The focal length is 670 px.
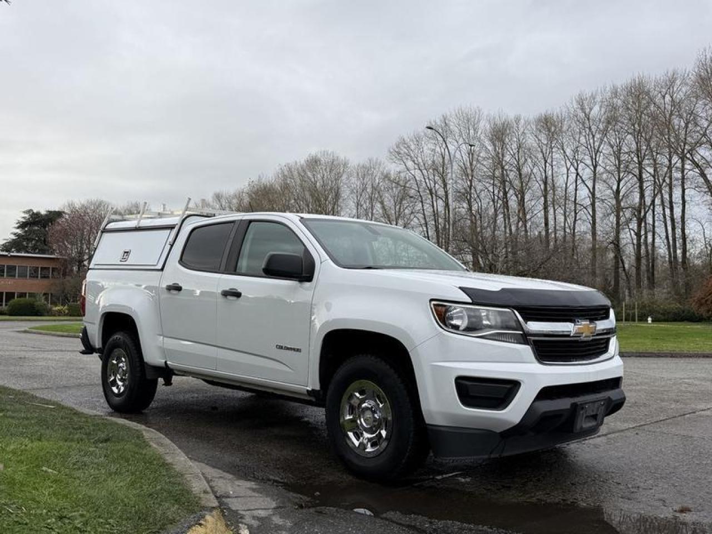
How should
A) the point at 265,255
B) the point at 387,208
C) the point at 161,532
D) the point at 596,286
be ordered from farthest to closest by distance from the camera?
1. the point at 387,208
2. the point at 596,286
3. the point at 265,255
4. the point at 161,532

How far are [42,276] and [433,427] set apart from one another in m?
73.7

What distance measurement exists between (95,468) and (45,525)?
119cm

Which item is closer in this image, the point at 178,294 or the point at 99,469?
the point at 99,469

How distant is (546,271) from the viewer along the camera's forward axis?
85.9 ft

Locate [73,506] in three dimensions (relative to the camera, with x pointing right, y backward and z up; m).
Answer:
(-1.53, -3.60, -1.30)

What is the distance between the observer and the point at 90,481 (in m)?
4.09

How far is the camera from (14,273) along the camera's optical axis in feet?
225

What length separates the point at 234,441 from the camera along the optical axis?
6246mm

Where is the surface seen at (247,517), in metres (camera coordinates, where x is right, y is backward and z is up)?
(-0.68, -4.16, -1.56)

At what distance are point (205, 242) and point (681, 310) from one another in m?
43.0

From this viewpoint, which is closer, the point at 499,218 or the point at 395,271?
the point at 395,271

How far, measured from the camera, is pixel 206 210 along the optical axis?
24.1 ft

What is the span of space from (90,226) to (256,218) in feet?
211

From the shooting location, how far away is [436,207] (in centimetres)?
5544

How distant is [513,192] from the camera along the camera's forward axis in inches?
2148

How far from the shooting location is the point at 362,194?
183ft

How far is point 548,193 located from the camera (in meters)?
55.8

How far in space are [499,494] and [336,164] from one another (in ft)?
162

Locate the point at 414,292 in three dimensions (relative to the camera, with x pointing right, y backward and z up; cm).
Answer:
(40, -457, -18)

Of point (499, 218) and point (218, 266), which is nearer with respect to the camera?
point (218, 266)

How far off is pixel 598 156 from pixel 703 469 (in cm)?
5101

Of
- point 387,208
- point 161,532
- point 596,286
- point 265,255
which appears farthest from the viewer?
point 387,208
